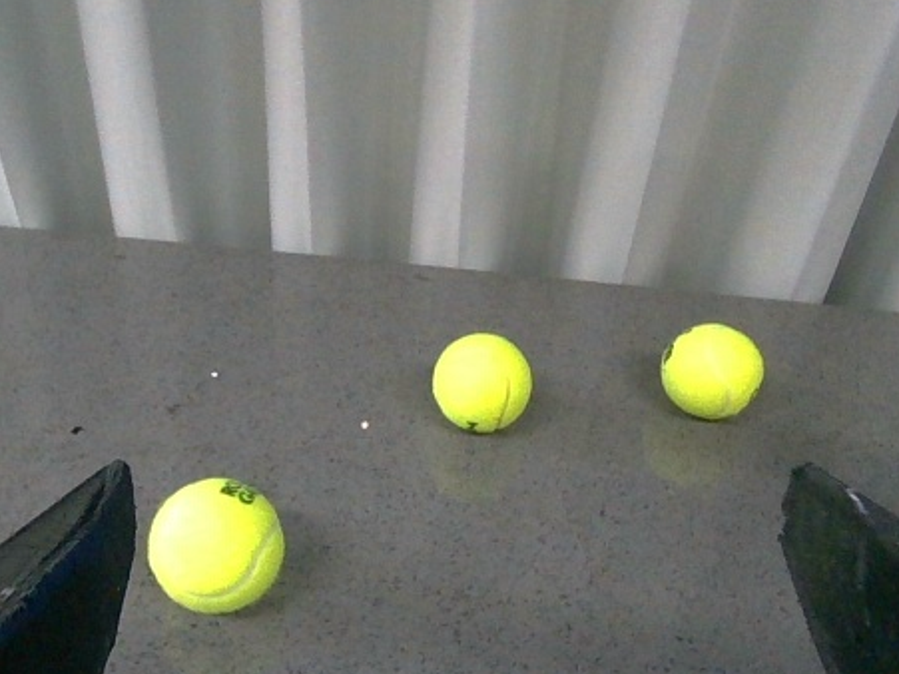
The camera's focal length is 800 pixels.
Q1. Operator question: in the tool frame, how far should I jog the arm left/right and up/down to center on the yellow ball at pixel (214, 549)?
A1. Left by 8.6 cm; down by 20.5 cm

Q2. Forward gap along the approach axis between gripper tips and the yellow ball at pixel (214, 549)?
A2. Approximately 19.4 cm

